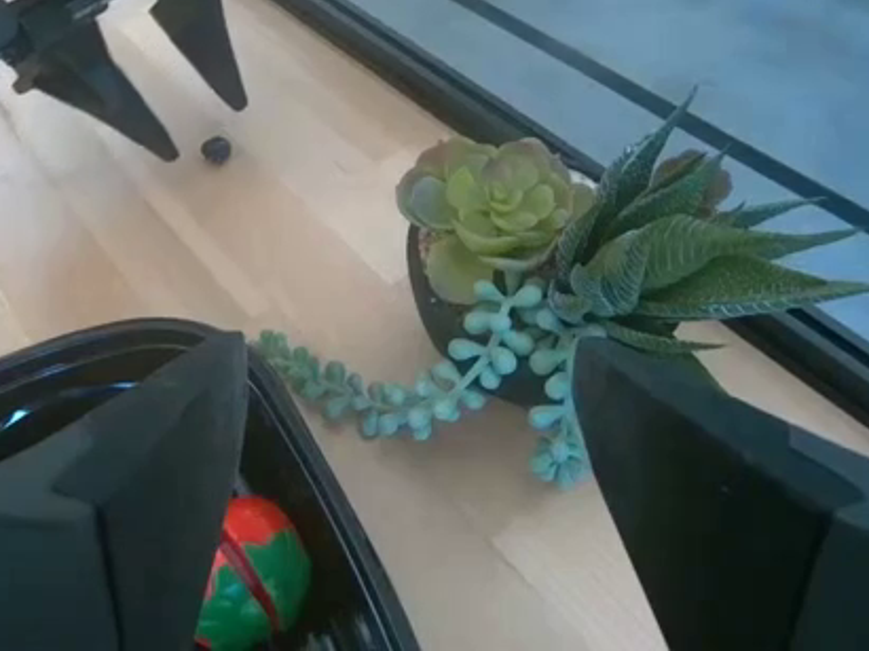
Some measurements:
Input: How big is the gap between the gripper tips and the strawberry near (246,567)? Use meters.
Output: Around 0.117m to the strawberry near (246,567).
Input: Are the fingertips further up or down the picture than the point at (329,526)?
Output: The fingertips are further up in the picture.
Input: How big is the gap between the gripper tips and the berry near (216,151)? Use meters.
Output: Around 0.280m to the berry near (216,151).
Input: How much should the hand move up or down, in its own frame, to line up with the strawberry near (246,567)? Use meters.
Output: Move 0.094m down.
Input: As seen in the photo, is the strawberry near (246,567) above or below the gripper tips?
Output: In the photo, the strawberry near (246,567) is below the gripper tips.
